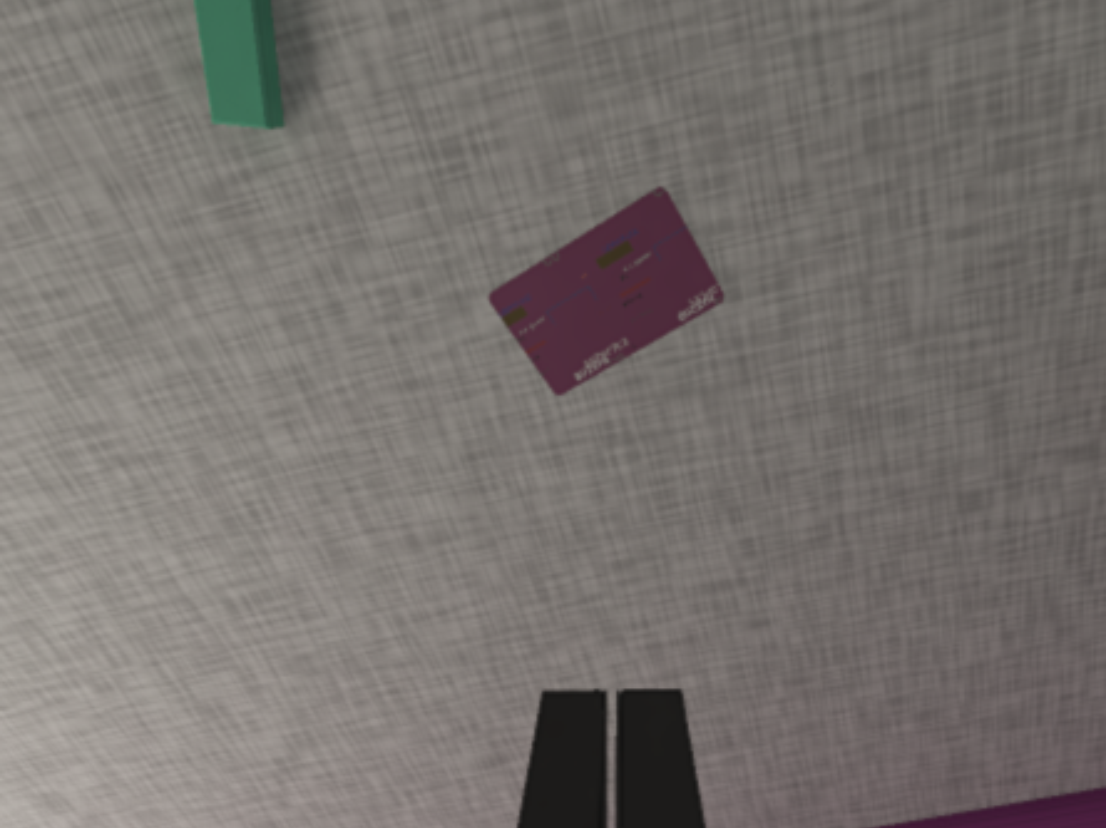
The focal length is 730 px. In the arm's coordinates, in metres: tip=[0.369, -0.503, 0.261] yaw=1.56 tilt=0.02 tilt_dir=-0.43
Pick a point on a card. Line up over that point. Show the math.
Card: pixel (607, 292)
Going straight down, the gripper lands at: (617, 302)
Offset right in the picture ≈ -0.004 m
Offset up in the picture ≈ 0.005 m
Picture right, in the arm's axes = (cos(yaw), sin(yaw)) = (cos(1.56), sin(1.56)) = (0.011, 1.000)
Picture up, in the arm's axes = (-sin(yaw), cos(yaw)) = (-1.000, 0.011)
Move = offset right * picture right + offset up * picture up = -0.004 * (0.011, 1.000) + 0.005 * (-1.000, 0.011) = (-0.005, -0.004) m
Target = tip + move = (0.369, -0.503) + (-0.005, -0.004) = (0.364, -0.507) m
Distance to move = sqrt((-0.005)^2 + (-0.004)^2) = 0.006 m
Lined up before moving (within 0.02 m)? 0.006 < 0.02, so yes
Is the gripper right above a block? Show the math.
Block: pixel (237, 43)
Going straight down, the gripper lands at: (617, 302)
Offset right in the picture ≈ -0.130 m
Offset up in the picture ≈ 0.093 m
Picture right, in the arm's axes = (cos(yaw), sin(yaw)) = (cos(1.56), sin(1.56)) = (0.011, 1.000)
Picture up, in the arm's axes = (-sin(yaw), cos(yaw)) = (-1.000, 0.011)
Move = offset right * picture right + offset up * picture up = -0.130 * (0.011, 1.000) + 0.093 * (-1.000, 0.011) = (-0.094, -0.129) m
Target = tip + move = (0.369, -0.503) + (-0.094, -0.129) = (0.275, -0.632) m
Distance to move = sqrt((-0.094)^2 + (-0.129)^2) = 0.160 m
Lined up (within 0.02 m)? 0.160 >= 0.02, so no
